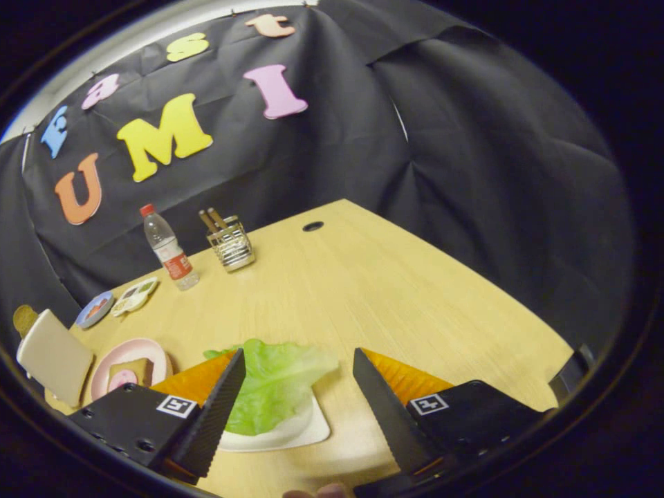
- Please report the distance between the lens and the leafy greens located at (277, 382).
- 16.8 cm
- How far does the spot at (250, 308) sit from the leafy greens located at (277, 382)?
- 17.7 cm
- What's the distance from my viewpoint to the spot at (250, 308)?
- 32.2 cm
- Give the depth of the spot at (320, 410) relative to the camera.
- 14.4 cm
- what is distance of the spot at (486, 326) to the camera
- 18.6 cm
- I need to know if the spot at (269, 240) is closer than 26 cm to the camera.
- No
